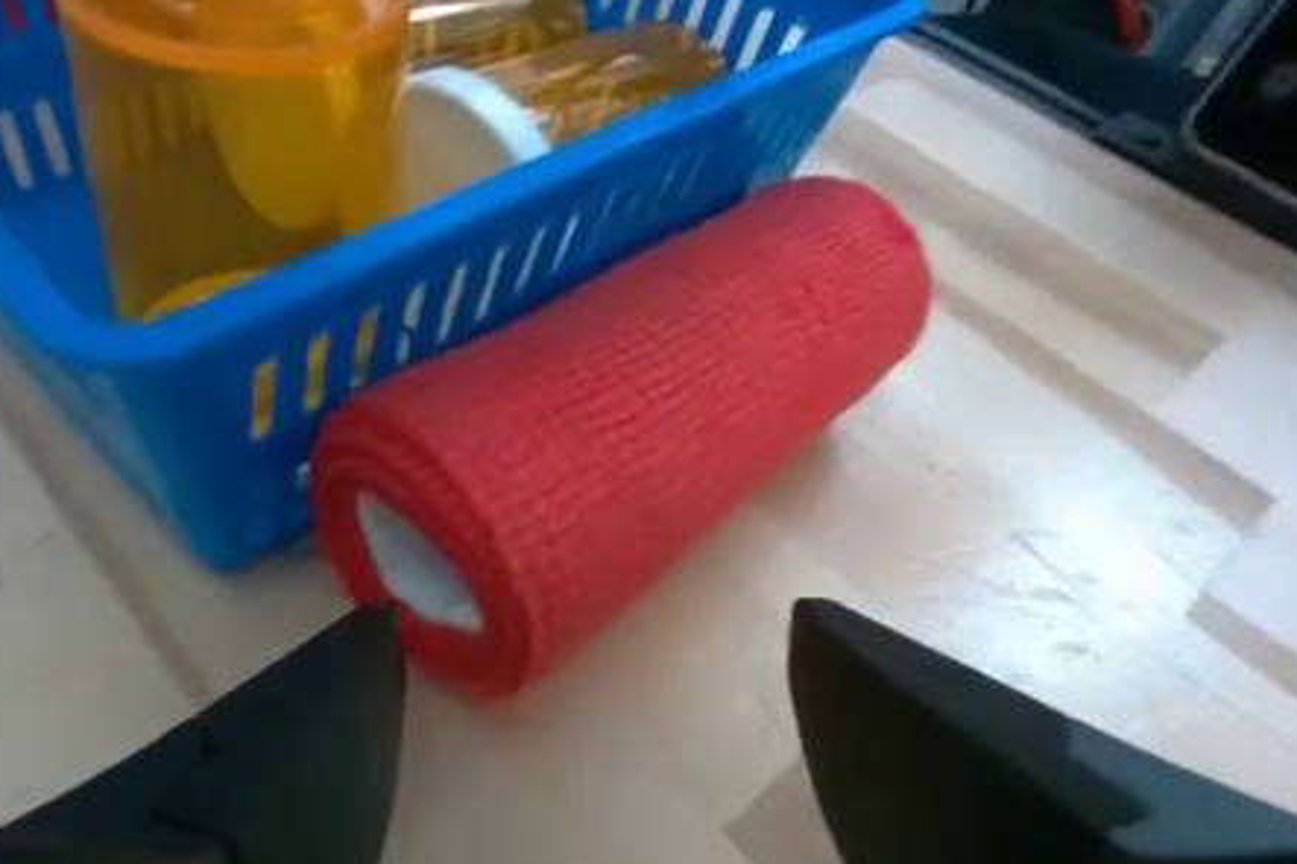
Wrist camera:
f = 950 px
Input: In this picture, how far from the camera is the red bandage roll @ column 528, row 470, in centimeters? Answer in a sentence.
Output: Seen from the camera, the red bandage roll @ column 528, row 470 lies at a depth of 10.4 cm.
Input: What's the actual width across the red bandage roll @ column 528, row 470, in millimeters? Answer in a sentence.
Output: Side to side, the width of the red bandage roll @ column 528, row 470 is about 36 mm.
